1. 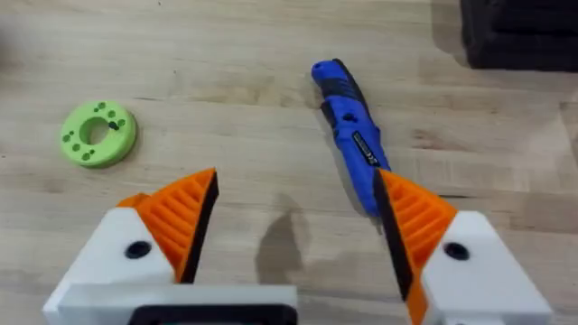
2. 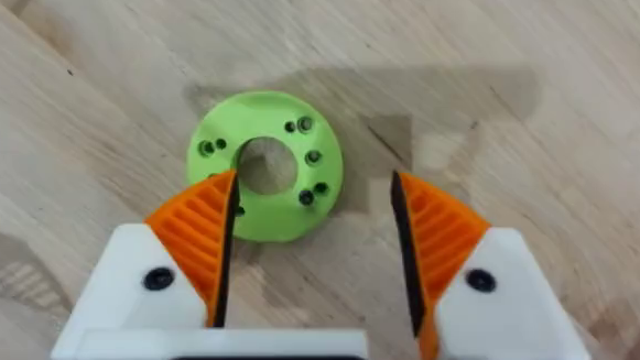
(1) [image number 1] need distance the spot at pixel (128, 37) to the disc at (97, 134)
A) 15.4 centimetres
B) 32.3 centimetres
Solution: A)
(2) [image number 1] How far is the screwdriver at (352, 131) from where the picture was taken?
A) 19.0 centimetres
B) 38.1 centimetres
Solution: B)
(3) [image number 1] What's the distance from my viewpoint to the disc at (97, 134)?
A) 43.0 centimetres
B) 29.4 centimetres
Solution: A)
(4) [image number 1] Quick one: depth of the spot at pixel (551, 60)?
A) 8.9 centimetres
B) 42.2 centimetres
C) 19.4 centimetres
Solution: B)
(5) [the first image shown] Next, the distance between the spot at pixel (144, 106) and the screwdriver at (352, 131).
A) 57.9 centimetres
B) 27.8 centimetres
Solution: B)
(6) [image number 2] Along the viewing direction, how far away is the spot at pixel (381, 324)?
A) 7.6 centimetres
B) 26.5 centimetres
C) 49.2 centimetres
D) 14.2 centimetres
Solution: B)
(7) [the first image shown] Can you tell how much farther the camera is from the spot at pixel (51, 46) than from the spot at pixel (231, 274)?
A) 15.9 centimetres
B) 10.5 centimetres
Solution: B)
